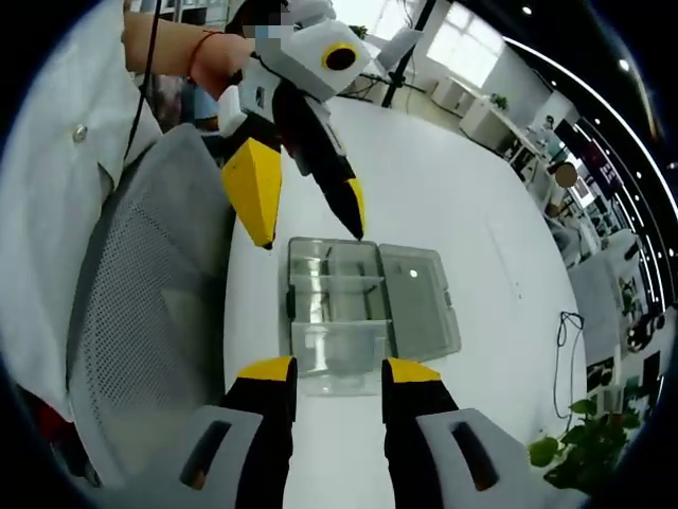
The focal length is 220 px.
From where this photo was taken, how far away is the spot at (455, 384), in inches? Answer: Around 10.8 in.
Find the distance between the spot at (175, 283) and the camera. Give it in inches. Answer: Around 8.1 in.
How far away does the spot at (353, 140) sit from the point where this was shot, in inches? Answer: Around 19.4 in.
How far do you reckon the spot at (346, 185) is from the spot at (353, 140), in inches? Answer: Around 15.1 in.
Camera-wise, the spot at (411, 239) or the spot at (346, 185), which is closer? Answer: The spot at (346, 185).
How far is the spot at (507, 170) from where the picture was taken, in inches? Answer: Around 32.3 in.
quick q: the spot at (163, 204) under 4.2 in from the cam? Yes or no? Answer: No.
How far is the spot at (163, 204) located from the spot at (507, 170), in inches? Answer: Around 50.1 in.
